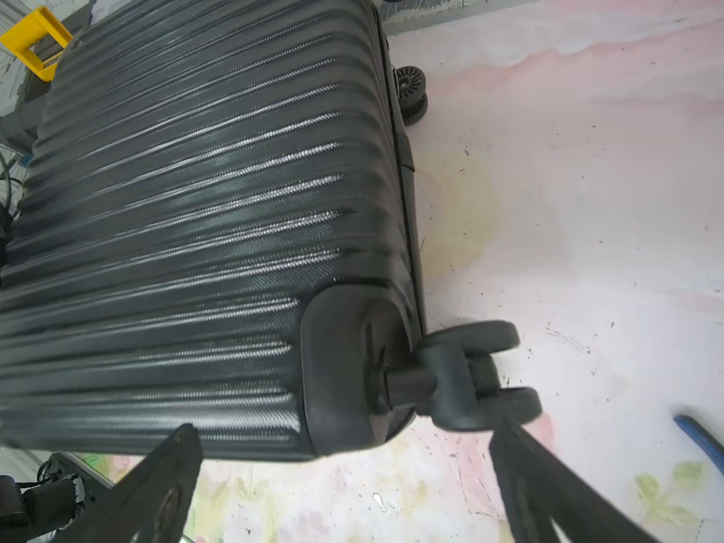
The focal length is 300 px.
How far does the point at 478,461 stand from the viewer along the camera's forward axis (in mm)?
305

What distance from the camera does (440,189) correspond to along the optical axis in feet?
1.24

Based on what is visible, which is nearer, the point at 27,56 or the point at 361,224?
the point at 361,224

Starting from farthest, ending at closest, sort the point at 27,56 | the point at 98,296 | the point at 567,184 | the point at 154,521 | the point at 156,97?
the point at 27,56 > the point at 567,184 > the point at 156,97 > the point at 98,296 > the point at 154,521

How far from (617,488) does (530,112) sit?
0.35 m

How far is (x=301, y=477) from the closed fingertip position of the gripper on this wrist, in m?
0.33

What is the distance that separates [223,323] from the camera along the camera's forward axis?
15.7cm

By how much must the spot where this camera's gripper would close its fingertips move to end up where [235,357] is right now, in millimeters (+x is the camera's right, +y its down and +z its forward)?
(-60, -8, 58)

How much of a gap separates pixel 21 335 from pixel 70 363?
0.192ft

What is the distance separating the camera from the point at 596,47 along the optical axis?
35.2cm

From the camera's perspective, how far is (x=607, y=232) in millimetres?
312

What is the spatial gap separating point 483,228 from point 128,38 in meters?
0.38

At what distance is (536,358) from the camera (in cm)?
30.8

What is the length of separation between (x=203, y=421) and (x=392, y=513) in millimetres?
257

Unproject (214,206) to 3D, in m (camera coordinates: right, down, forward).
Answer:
(-0.087, -0.036, 0.173)

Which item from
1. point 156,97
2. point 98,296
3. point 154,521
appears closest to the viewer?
point 154,521

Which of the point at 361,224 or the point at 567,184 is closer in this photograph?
the point at 361,224

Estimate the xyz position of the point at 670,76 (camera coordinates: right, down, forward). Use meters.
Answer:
(0.305, -0.181, 0.322)

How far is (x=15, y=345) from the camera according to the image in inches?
7.57

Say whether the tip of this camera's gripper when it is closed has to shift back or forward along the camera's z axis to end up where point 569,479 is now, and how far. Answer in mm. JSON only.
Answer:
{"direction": "back", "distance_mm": 22}

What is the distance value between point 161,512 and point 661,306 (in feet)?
1.24

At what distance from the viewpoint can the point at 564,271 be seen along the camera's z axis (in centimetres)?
31.6

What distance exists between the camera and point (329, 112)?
0.17 m

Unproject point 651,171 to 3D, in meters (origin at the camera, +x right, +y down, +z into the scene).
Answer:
(0.275, -0.089, 0.310)

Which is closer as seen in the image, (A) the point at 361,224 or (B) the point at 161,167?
(A) the point at 361,224

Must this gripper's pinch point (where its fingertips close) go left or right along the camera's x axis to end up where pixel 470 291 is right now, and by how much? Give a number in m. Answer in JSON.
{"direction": "right", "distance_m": 0.123}

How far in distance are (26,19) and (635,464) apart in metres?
0.89
